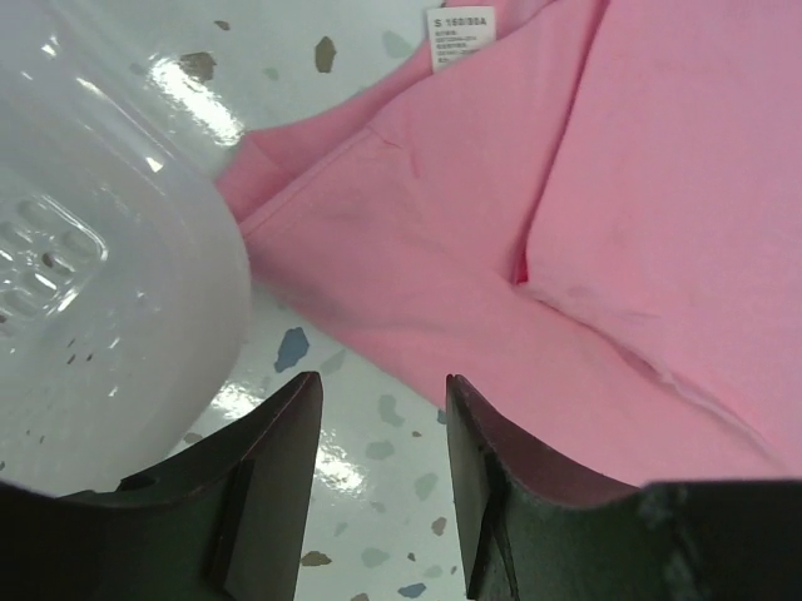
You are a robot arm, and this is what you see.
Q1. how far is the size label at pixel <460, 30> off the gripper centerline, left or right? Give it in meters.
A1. My estimate is 0.032m to the right.

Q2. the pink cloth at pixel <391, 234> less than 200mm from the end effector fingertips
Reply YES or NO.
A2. YES.

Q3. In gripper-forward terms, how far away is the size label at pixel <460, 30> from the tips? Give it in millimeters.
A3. Roughly 151mm.

